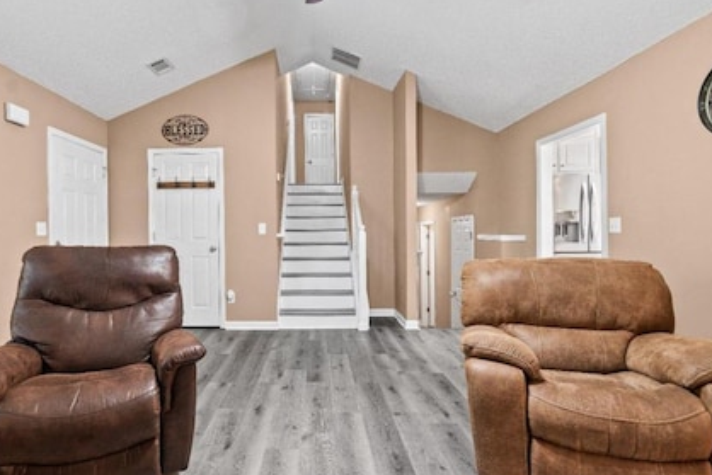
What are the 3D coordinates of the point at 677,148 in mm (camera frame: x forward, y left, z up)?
(3060, -2097, 589)

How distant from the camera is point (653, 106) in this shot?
3250 mm

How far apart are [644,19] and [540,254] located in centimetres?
243

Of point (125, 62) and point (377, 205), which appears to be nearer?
point (125, 62)

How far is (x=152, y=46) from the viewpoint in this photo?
3.87m

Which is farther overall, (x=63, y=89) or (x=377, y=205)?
(x=377, y=205)

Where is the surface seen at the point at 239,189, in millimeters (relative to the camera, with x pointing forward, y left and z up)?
(4956, 1411, 566)

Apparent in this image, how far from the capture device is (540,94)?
14.6 ft

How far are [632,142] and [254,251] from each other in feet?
12.2

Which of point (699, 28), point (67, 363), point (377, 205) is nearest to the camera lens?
point (67, 363)

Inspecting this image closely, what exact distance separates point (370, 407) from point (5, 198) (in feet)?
10.7

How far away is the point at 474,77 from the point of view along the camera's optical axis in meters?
4.57

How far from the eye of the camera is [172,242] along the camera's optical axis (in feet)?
16.1

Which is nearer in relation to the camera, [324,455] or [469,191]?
[324,455]

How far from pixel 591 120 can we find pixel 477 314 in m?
2.57

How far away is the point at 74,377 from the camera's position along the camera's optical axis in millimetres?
1822

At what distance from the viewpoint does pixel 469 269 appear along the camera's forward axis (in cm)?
235

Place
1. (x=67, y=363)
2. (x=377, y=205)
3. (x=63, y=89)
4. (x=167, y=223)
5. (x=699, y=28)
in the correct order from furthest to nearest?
1. (x=377, y=205)
2. (x=167, y=223)
3. (x=63, y=89)
4. (x=699, y=28)
5. (x=67, y=363)

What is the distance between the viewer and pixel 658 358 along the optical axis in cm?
199

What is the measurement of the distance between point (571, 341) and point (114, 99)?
4776mm

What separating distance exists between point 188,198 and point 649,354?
4490 mm

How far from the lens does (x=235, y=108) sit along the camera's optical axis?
4.96 m

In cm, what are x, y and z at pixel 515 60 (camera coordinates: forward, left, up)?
(401, -140, 160)
